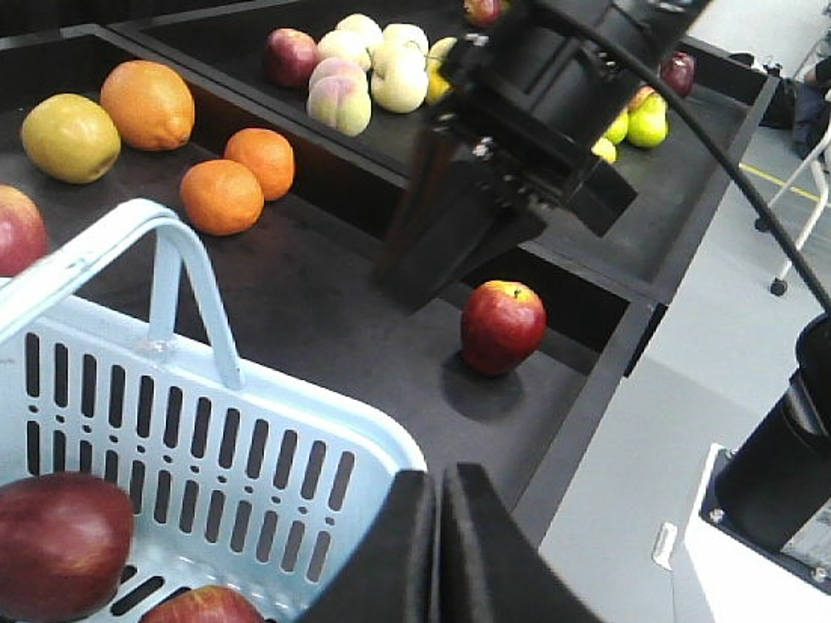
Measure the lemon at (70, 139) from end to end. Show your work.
True size ≈ 8.0 cm
Edge pixels: (41, 169), (101, 108)
Size in pixels = √((101 − 41)² + (169 − 108)²) = 86 px
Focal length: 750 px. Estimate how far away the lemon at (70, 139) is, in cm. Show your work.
Depth = focal length × true size / size in pixels = 750 × 8.0 / 86 = 69.8 cm
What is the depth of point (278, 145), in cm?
78.3
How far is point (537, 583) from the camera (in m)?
0.08
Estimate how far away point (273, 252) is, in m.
0.75
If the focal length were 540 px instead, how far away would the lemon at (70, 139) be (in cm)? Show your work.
Depth = focal length × true size / size in pixels = 540 × 8.0 / 86 = 50.2 cm
